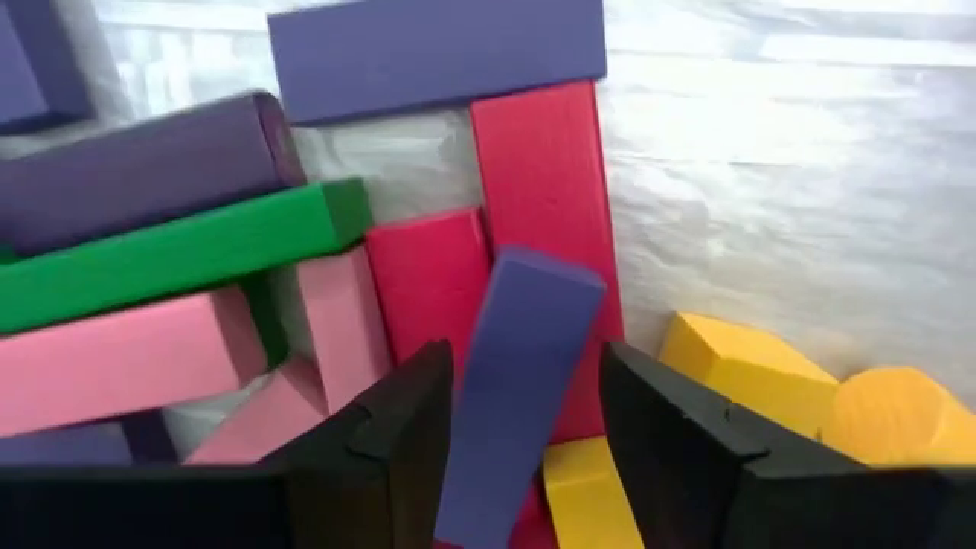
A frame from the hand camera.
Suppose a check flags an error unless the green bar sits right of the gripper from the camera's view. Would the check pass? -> no
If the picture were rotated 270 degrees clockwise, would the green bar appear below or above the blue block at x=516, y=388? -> below
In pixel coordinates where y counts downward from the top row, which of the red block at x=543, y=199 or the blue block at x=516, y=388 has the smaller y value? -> the red block
